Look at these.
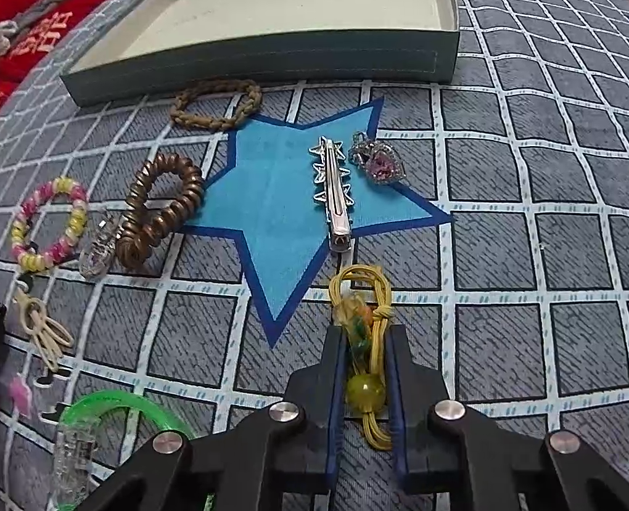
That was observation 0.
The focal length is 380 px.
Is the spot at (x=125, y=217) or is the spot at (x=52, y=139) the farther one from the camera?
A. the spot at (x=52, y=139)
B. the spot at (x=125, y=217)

A.

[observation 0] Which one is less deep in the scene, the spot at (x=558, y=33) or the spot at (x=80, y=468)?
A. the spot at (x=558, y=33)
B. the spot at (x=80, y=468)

B.

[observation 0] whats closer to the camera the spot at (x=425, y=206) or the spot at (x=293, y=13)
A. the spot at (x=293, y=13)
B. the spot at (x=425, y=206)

B.

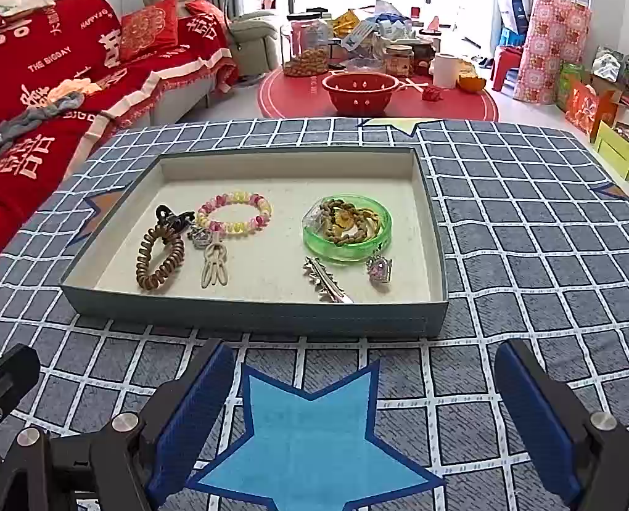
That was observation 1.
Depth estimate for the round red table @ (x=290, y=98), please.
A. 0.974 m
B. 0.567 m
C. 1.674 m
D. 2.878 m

A.

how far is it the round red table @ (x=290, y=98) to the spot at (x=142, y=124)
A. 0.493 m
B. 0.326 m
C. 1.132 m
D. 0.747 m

D.

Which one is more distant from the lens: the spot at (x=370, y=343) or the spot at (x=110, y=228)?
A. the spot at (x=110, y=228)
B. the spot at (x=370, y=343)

A.

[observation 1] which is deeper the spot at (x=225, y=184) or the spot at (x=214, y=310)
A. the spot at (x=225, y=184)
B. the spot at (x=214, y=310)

A.

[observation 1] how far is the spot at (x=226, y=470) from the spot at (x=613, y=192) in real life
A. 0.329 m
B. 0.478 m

B.

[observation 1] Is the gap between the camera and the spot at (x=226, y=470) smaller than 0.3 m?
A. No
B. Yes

B.

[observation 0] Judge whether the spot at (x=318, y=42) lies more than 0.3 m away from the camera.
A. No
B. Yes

A.

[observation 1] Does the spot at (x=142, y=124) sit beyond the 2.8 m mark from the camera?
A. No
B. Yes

A.

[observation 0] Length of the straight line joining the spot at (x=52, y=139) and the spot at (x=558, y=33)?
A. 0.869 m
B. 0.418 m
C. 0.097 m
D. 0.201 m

B.

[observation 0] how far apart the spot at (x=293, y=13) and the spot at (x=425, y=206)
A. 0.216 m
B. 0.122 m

A.

